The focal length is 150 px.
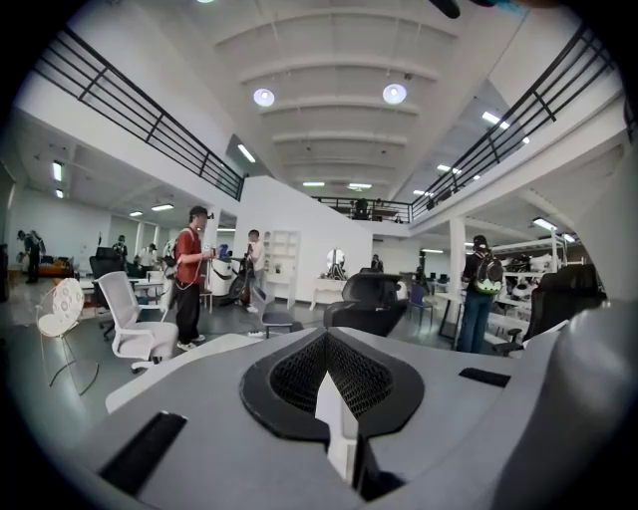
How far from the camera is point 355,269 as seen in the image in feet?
12.22

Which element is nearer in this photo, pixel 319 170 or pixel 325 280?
pixel 325 280

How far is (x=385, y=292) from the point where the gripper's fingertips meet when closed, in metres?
0.62

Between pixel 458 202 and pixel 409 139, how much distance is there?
3687 mm

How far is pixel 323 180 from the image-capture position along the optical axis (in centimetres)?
765.0

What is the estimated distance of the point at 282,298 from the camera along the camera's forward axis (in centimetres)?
386.3

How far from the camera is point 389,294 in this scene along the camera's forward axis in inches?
25.64

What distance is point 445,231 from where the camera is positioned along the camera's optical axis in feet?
13.21

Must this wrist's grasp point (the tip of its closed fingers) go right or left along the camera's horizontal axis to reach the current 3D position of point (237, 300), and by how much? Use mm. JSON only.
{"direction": "left", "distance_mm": 1924}

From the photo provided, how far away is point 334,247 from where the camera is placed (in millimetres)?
3780

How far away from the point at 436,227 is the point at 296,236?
4011mm

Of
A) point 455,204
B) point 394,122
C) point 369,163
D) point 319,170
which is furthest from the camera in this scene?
point 319,170

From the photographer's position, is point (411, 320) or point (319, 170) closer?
point (411, 320)

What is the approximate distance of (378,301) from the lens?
0.69 metres

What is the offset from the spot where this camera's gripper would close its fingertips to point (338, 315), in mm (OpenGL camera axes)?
(64, -226, -549)

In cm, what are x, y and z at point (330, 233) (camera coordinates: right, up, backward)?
(19.8, 53.1, -380.5)

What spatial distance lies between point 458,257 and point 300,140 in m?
6.53

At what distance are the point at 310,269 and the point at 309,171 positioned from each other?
19.031 ft

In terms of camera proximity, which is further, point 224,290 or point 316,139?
point 316,139

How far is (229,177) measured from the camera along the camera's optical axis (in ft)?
12.34

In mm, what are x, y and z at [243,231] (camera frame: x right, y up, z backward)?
(-2228, 644, -3947)

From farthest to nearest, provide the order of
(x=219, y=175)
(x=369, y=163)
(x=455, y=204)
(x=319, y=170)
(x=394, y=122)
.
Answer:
1. (x=319, y=170)
2. (x=369, y=163)
3. (x=394, y=122)
4. (x=219, y=175)
5. (x=455, y=204)

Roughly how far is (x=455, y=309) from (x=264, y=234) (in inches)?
192.08

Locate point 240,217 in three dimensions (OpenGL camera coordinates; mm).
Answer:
(-2380, 1070, -4003)

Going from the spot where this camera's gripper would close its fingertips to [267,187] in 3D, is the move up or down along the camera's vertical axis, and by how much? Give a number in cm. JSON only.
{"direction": "up", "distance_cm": 197.6}

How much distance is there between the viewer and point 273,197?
12.946ft

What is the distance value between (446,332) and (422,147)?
17.500 feet
